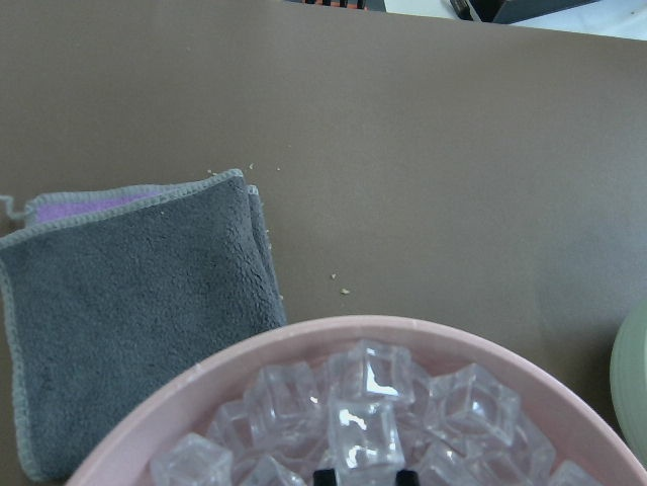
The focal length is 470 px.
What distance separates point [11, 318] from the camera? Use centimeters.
21.9 cm from the camera.
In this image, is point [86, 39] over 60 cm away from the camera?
No
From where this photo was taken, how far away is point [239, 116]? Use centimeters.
Close to 27.7 cm.
